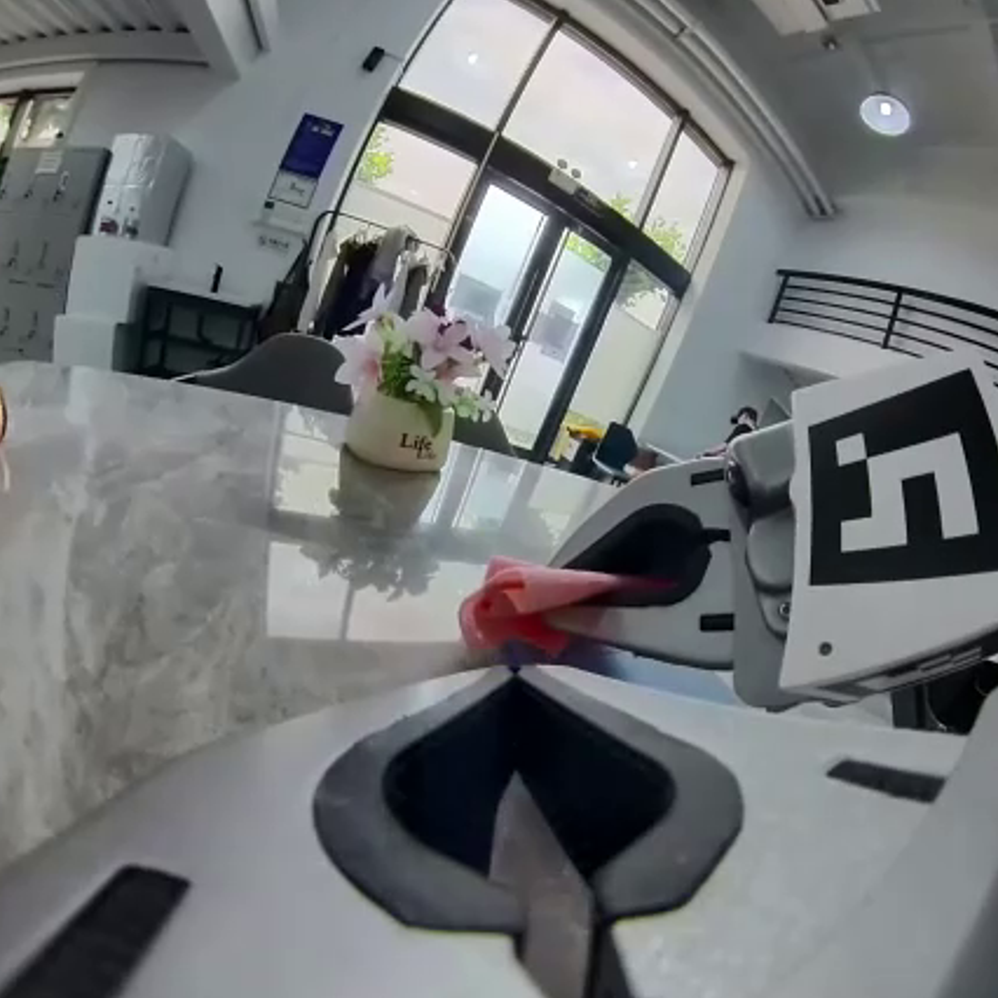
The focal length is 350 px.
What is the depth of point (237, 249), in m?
1.790
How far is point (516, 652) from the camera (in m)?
0.184
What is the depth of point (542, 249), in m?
2.891
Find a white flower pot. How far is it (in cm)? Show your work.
Position in the image: (392, 434)
Edges: (350, 423), (448, 446)
Apparent size = √((448 − 350)² + (446 − 423)²) = 101 px
Physical size ≈ 11.5 cm
Depth = focal length × physical size ÷ apparent size = 350 × 11.5 ÷ 101 = 39.9 cm
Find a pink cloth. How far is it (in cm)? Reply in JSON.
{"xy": [516, 596], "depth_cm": 14.2}
